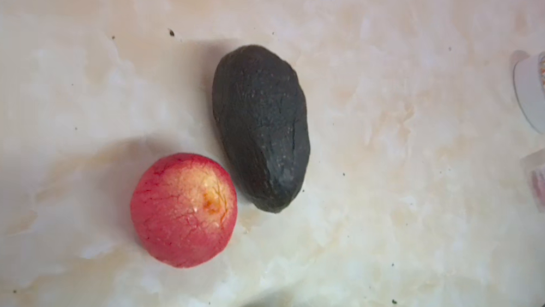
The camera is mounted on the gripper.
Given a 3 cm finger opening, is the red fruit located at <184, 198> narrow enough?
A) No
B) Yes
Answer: A
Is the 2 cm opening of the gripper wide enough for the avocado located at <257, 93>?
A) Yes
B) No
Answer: B
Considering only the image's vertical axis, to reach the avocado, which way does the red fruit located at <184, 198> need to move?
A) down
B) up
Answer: B
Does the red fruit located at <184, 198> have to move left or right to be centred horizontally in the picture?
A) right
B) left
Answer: A
